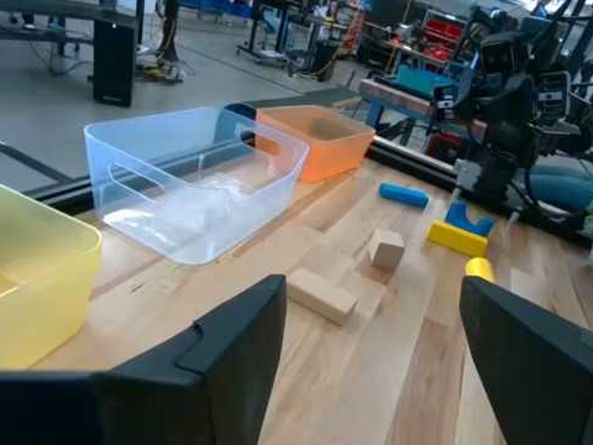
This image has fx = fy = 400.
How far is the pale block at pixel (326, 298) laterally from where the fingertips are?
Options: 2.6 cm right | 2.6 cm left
2.6 cm left
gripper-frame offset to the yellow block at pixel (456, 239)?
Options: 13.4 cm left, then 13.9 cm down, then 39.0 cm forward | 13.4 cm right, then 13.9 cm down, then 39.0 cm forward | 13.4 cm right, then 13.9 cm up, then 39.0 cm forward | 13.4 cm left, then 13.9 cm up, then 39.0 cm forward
13.4 cm right, then 13.9 cm down, then 39.0 cm forward
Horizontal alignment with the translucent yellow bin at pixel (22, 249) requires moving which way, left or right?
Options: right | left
left
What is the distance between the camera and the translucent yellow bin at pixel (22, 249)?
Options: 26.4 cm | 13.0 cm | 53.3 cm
26.4 cm
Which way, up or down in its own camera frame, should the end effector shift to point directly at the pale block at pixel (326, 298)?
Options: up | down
down
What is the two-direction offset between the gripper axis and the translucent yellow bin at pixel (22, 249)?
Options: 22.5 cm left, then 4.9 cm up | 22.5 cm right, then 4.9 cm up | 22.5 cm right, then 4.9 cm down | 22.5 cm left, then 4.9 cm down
22.5 cm left, then 4.9 cm down
